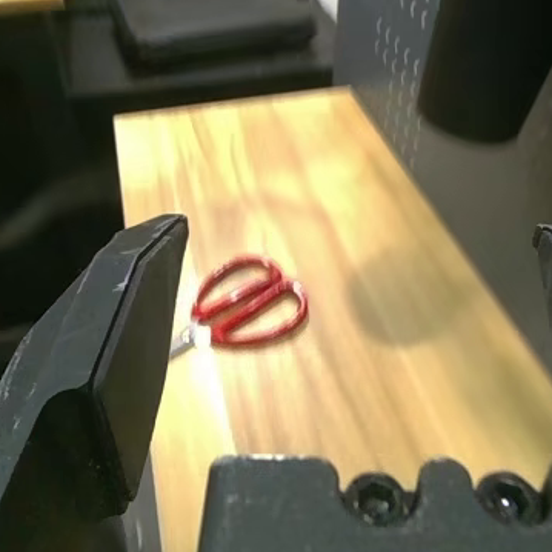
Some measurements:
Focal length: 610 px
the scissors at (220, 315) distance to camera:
0.487 m
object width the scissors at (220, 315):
0.092 m
